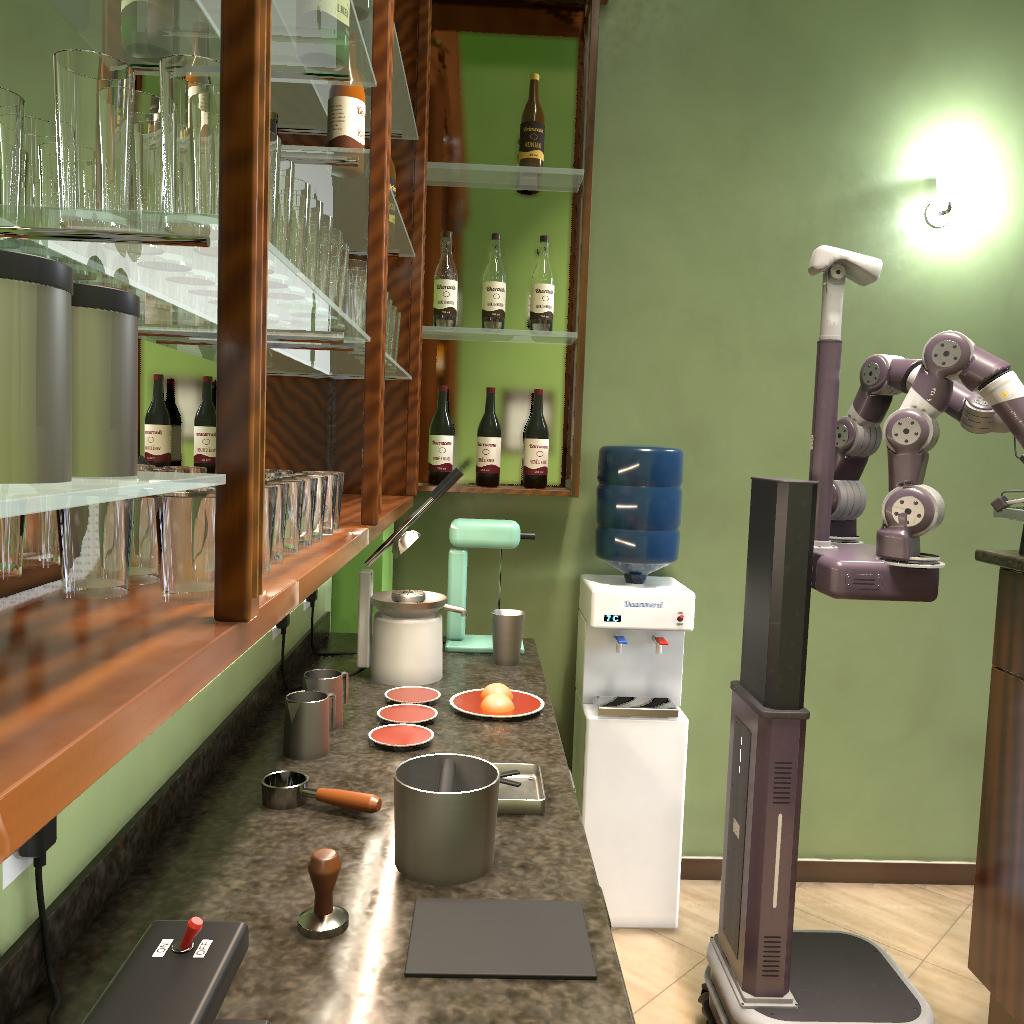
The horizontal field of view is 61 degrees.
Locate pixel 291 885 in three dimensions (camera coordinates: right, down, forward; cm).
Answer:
(-27.2, 46.1, 107.4)

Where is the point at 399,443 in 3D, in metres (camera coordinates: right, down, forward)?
(-0.312, -0.190, 2.414)

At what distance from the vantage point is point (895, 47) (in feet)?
9.123

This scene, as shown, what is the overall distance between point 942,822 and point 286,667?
92.60 inches

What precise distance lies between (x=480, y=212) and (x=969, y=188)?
5.209 feet

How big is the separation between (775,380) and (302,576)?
2.244m

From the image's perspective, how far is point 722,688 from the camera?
292.4cm

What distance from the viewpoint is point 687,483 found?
9.406ft

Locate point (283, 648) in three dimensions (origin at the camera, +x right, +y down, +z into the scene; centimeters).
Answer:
(-49.5, 29.6, 188.5)

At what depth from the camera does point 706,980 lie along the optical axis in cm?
212.7

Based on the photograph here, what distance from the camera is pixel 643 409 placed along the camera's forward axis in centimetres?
284.3

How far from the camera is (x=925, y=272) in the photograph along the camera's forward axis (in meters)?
2.839

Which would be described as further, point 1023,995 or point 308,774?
point 1023,995

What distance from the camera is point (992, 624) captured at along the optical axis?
115.67 inches

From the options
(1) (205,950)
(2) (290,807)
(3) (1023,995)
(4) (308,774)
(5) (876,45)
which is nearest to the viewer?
(1) (205,950)

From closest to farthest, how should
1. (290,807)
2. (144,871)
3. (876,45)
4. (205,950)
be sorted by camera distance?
(205,950), (144,871), (290,807), (876,45)

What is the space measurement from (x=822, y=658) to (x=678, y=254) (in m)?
1.422

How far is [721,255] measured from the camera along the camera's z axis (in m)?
2.813

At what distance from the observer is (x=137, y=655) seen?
589mm

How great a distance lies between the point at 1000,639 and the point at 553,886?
1.495 meters

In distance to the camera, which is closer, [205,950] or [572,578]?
[205,950]

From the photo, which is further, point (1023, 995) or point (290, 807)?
point (1023, 995)

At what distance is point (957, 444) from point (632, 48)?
1.662m
